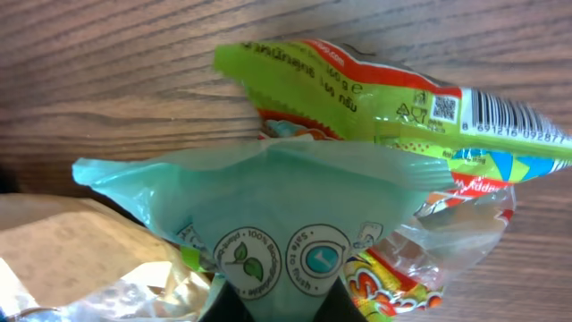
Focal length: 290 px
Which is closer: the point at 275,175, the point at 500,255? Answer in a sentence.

Weighing the point at 275,175 against the point at 500,255 for camera distance, the nearer is the point at 275,175.

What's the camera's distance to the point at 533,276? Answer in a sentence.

The depth at the point at 533,276 is 6.2 inches.

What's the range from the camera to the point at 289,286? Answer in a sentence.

The point at 289,286 has a depth from the camera of 2.4 inches.

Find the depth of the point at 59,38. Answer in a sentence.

The camera's distance to the point at 59,38 comes out to 6.1 inches.

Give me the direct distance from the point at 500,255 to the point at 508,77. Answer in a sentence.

Taking depth into account, the point at 500,255 and the point at 508,77 are 3.8 inches apart.

